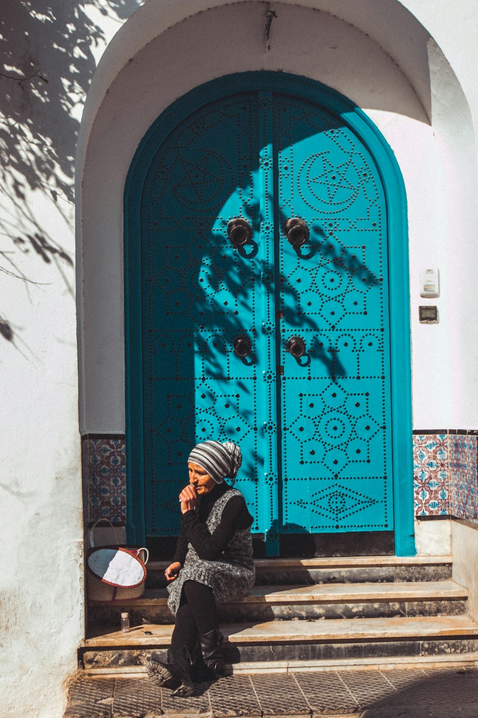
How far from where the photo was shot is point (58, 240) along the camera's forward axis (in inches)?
167

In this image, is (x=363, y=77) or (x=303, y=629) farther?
(x=363, y=77)

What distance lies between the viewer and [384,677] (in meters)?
4.13

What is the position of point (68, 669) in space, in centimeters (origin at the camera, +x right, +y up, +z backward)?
(-91, -166, -413)

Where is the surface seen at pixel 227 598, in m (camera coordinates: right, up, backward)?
(-0.06, -1.30, -4.20)

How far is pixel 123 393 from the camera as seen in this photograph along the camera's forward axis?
4880mm

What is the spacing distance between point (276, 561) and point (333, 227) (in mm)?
2190

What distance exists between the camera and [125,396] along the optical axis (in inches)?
193

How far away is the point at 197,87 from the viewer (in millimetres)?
5083

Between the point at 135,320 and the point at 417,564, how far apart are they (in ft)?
7.69

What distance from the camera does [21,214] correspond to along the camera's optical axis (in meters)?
4.24

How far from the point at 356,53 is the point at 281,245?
4.46ft

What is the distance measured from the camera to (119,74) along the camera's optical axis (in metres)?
5.00

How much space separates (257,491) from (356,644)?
45.4 inches

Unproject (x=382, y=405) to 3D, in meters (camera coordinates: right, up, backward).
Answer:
(0.94, -0.30, -5.09)

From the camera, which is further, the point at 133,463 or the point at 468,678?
the point at 133,463

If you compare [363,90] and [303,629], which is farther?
[363,90]

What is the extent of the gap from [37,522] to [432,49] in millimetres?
3551

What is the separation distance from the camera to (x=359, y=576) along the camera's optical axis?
483cm

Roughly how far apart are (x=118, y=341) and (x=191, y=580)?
5.25ft

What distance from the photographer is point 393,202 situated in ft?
16.7
